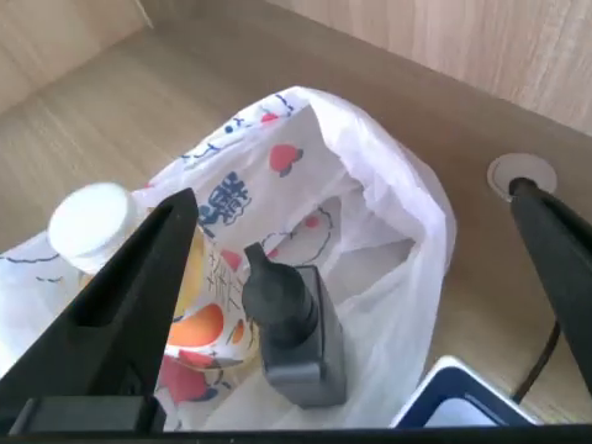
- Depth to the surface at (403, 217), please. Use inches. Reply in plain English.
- The camera sees the surface at (403, 217) at a depth of 12.5 in.
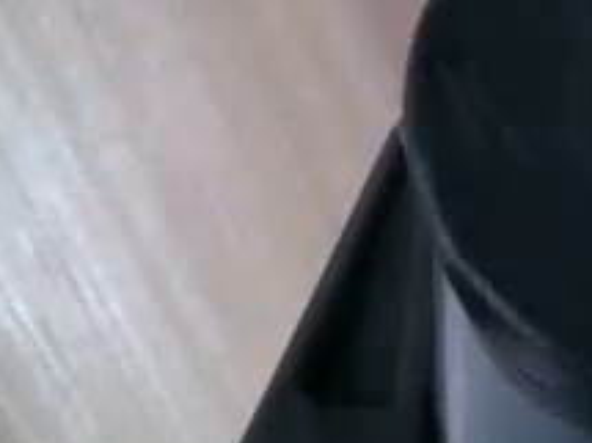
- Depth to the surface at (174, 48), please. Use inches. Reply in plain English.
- The camera sees the surface at (174, 48) at a depth of 13.6 in.
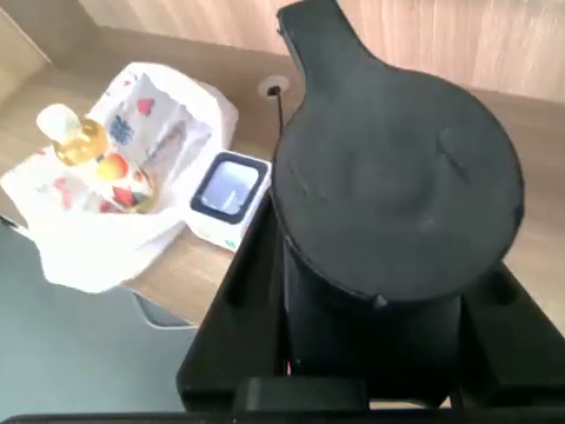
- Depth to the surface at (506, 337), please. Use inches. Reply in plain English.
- The camera sees the surface at (506, 337) at a depth of 2.8 in.
